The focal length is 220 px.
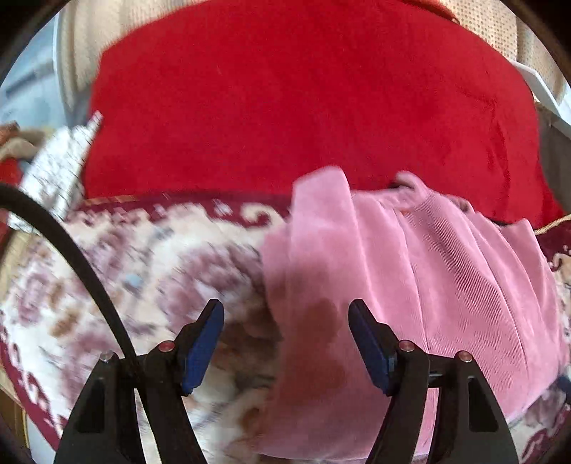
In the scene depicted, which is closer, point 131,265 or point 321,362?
point 321,362

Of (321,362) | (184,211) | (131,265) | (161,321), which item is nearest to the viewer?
(321,362)

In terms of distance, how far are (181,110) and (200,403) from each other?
453mm

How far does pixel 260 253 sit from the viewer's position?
237mm

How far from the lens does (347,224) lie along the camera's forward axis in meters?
0.174

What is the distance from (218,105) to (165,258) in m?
0.289

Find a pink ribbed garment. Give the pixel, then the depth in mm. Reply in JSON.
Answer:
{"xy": [410, 271], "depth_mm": 166}

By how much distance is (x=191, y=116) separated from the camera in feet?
1.092

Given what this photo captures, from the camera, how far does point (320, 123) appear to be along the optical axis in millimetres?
323

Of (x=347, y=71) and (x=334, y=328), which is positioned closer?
(x=334, y=328)

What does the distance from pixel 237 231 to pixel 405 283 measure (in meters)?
0.189

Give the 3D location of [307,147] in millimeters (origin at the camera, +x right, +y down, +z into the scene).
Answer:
(38, -160, 332)

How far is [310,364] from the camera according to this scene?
0.121m

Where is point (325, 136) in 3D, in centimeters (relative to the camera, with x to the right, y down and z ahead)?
(6.7, -17.9, 32.7)

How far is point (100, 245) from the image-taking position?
0.256 m

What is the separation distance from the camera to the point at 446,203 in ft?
0.596

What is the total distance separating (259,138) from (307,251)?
0.840ft

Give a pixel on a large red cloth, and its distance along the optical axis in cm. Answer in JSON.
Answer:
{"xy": [292, 107], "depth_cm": 32.0}

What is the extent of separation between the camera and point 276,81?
1.020ft

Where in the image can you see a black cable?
(71, 257)
